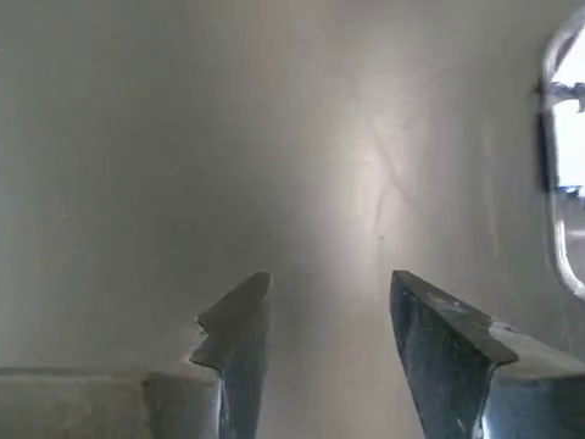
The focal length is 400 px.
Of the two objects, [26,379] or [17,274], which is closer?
[26,379]

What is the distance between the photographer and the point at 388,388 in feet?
0.639

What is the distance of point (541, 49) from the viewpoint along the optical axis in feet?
0.704

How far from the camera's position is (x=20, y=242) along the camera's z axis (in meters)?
0.189

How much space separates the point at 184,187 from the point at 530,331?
7.49 inches

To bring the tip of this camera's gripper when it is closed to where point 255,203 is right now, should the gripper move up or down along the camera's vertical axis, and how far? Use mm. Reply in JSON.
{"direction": "up", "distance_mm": 27}

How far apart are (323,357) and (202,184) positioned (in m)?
0.104

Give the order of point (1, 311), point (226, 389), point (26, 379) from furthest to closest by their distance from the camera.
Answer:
point (1, 311) > point (226, 389) > point (26, 379)

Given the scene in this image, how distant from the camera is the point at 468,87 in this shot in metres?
0.210

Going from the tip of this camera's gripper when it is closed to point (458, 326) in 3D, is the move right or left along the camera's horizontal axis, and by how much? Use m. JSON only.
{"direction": "right", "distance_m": 0.021}

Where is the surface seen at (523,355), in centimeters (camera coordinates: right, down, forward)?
(3.6, 2.1, 6.2)

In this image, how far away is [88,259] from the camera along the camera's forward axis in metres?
0.190

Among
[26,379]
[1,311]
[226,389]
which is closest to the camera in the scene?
[26,379]

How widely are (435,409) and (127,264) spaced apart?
157 millimetres

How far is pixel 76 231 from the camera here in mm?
191

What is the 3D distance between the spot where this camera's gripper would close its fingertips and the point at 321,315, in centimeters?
9.1

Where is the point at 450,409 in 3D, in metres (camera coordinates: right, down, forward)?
(0.030, 0.036, 0.074)

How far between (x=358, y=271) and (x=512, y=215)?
0.087 meters

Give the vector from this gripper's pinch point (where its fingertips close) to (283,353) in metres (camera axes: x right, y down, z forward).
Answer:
(-0.014, 0.046, 0.084)

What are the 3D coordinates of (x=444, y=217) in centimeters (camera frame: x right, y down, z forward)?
(7.8, -0.1, 20.4)

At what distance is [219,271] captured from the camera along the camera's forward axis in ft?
0.637

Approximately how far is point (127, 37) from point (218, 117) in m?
0.063

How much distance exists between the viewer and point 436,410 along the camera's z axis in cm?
8.0

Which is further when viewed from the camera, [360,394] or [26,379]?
[360,394]

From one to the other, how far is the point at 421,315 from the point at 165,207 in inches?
5.69

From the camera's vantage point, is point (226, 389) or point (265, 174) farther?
point (265, 174)

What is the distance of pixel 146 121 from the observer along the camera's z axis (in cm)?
19.8
